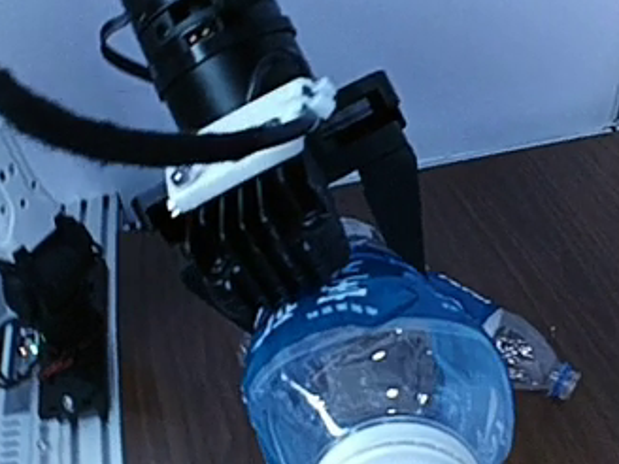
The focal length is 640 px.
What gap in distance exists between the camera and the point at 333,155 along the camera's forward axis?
0.214 m

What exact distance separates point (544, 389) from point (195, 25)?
0.433 meters

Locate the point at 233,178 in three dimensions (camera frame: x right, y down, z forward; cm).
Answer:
(-1.9, -1.3, 15.6)

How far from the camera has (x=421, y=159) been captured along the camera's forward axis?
83.0 centimetres

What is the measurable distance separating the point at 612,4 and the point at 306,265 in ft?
2.532

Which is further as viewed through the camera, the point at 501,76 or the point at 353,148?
the point at 501,76

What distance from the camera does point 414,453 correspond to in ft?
0.300

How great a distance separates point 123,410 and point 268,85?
1.405 ft

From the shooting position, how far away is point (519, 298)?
60.4 cm

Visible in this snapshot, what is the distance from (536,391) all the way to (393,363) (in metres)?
0.455

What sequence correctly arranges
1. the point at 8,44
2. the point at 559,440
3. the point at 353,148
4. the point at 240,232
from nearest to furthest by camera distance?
the point at 240,232 → the point at 353,148 → the point at 559,440 → the point at 8,44

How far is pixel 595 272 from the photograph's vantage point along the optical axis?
61.9 cm

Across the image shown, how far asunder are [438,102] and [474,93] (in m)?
0.050

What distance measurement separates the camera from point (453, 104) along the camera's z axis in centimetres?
78.9

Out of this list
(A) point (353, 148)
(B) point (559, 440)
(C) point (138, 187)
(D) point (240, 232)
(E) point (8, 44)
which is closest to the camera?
(D) point (240, 232)

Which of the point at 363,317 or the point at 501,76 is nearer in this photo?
the point at 363,317

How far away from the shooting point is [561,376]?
497 millimetres

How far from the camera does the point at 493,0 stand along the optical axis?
2.304 feet

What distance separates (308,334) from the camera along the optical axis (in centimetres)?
13.3

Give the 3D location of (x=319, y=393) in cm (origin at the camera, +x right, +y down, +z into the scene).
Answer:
(0.2, 3.2, 12.4)

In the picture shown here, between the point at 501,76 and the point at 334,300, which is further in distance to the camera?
the point at 501,76

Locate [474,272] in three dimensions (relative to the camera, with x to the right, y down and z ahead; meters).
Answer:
(0.167, 0.042, 0.636)

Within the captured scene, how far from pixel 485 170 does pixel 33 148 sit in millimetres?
551
